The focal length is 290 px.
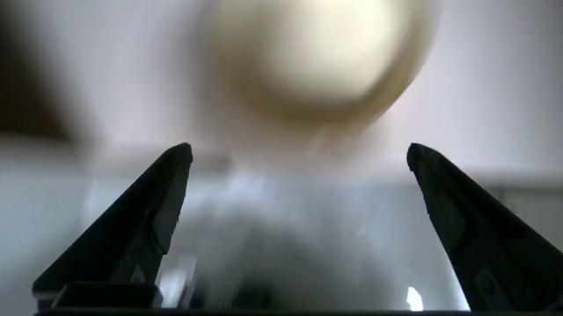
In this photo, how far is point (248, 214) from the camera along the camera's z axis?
2.027ft

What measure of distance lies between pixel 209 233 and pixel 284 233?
0.17 meters

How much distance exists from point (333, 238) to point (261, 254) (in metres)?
0.16

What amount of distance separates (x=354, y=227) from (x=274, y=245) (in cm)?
17.1

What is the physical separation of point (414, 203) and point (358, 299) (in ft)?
0.72

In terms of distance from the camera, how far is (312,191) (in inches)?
23.22

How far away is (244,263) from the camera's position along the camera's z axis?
2.022 ft

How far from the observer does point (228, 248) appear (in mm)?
627

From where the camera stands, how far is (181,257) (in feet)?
2.13

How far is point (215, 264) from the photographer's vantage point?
63.1cm

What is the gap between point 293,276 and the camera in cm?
59.5

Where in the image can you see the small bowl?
(321,53)

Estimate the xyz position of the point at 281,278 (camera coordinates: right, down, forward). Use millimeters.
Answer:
(3, 255, 601)

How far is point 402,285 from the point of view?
1.815 feet

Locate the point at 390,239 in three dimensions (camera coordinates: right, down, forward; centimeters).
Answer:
(21.3, 16.0, 55.8)
